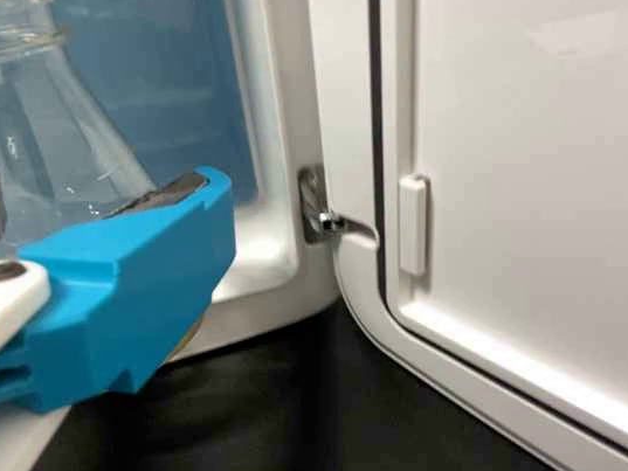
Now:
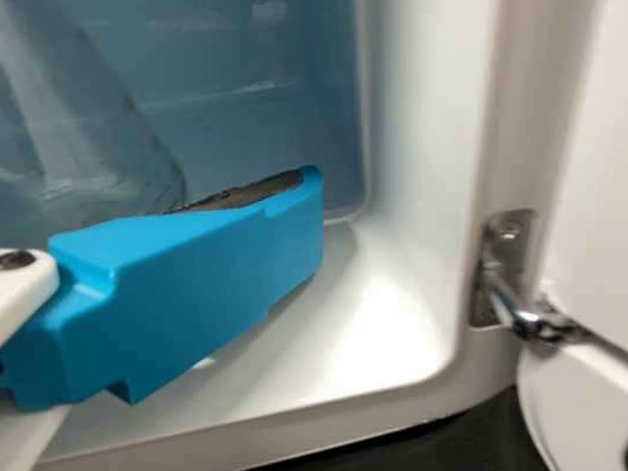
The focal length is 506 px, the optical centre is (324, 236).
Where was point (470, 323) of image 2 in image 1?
[306, 242]
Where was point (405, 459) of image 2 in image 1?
[278, 338]
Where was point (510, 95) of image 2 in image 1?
[299, 100]
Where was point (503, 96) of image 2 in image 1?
[296, 101]
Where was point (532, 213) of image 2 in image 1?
[323, 164]
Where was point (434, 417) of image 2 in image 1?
[297, 311]
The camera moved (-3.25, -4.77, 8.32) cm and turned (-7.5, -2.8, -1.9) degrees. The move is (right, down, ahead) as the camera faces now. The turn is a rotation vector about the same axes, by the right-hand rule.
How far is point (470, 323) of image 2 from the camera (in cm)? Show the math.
Match in image 1: (306, 242)
Lens distortion: small
With the camera's turn undone = (306, 242) rotated by (7.5, 2.8, 1.9) degrees = (332, 175)
Disparity in y = 175 - 323 = -148 px
Pixels from centre = 175 - 236 = -61 px
Depth = (focal length * move down - pixels from centre * move ahead) / disparity = (506 * (-4.77) - (-61) * 8.32) / (-148) = (-2413.62 - (-507.52)) / (-148) = -1906.1 / (-148) = 12.9 cm
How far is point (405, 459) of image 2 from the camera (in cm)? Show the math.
Match in image 1: (278, 338)
Lens distortion: small
With the camera's turn undone = (278, 338) rotated by (7.5, 2.8, 1.9) degrees = (301, 269)
Disparity in y = 269 - 459 = -190 px
Pixels from centre = 269 - 236 = 33 px
Depth = (focal length * move down - pixels from centre * move ahead) / disparity = (506 * (-4.77) - 33 * 8.32) / (-190) = (-2413.62 - 274.56) / (-190) = -2688.18 / (-190) = 14.1 cm
